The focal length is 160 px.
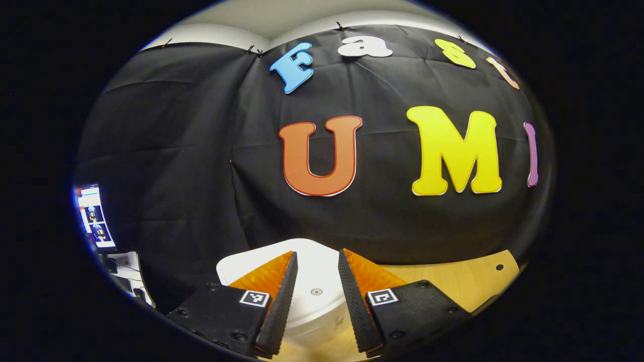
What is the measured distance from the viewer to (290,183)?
57.3 cm

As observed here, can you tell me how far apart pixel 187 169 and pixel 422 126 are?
2.831ft

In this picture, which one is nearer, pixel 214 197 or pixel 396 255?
pixel 396 255

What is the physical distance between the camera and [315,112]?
0.51 meters

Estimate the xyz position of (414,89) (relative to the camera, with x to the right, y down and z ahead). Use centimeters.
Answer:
(29.7, -35.0, 36.2)

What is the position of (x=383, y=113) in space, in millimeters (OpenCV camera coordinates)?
(187, -250, 422)

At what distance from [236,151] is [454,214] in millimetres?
867

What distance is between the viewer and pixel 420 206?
40.5 centimetres

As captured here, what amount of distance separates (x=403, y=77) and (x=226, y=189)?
0.86 meters

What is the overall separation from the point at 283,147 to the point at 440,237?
2.146 ft

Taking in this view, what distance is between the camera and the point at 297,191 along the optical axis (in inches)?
22.23

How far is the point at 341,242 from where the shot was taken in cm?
52.6

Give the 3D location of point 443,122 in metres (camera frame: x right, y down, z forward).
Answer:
(0.357, -0.212, 0.341)

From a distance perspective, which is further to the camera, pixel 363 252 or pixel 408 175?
pixel 363 252

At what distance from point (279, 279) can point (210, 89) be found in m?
0.88

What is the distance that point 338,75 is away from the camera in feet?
1.54

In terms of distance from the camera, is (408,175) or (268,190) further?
(268,190)

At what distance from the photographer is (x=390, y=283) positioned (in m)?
0.08

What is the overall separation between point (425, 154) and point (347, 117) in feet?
0.89

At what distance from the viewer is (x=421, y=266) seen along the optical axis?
0.45 meters

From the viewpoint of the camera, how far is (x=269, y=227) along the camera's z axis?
65.0 centimetres
